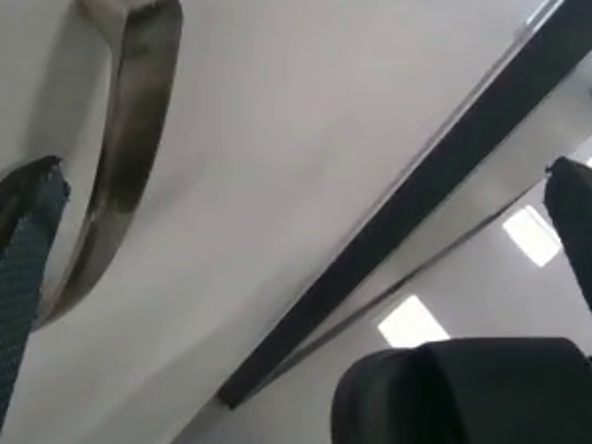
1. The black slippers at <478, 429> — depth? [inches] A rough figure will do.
12
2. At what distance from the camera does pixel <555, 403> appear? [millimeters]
311
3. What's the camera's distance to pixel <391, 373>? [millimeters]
325
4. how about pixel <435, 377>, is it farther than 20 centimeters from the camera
Yep
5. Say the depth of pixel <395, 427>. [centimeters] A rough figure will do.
31
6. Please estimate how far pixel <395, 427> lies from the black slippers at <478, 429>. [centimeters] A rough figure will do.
4
